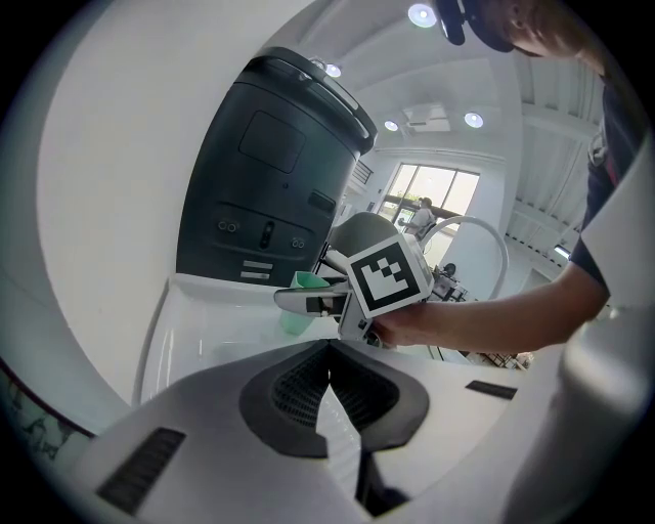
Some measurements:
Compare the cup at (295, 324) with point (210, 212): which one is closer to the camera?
The cup at (295, 324)
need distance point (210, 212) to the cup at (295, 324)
35.0 centimetres
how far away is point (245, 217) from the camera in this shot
38.1 centimetres
